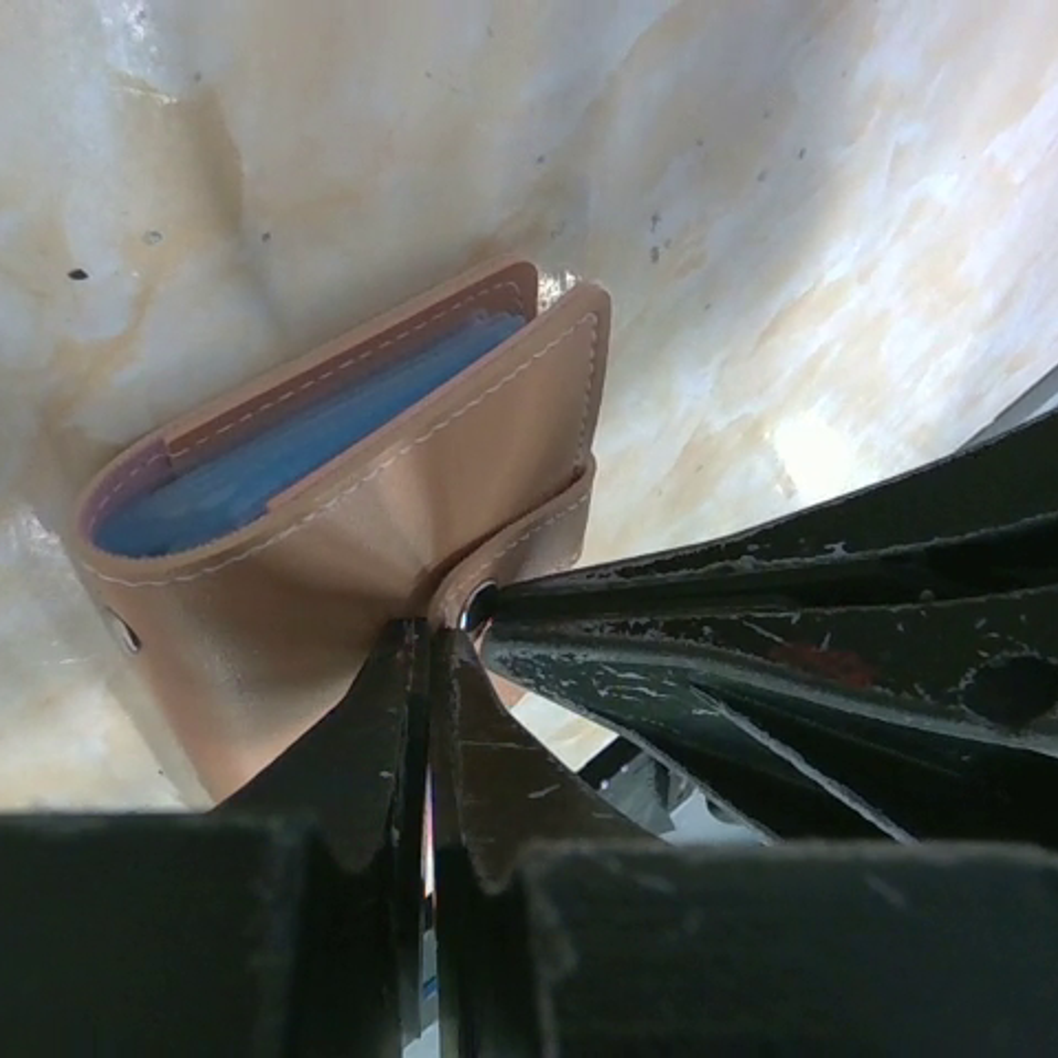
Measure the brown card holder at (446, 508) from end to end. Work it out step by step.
True size ≈ 7.4 cm
Opposite edges: (130, 649), (604, 359)
Size in pixels = √((604 − 130)² + (649 − 359)²) = 556 px
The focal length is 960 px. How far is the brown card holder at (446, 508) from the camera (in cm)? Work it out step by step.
Depth = focal length × true size / size in pixels = 960 × 7.4 / 556 = 12.8 cm
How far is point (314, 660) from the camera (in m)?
0.134
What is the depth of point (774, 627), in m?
0.120
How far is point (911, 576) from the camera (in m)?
0.115
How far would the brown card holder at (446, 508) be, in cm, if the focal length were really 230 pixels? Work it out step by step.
Depth = focal length × true size / size in pixels = 230 × 7.4 / 556 = 3.1 cm
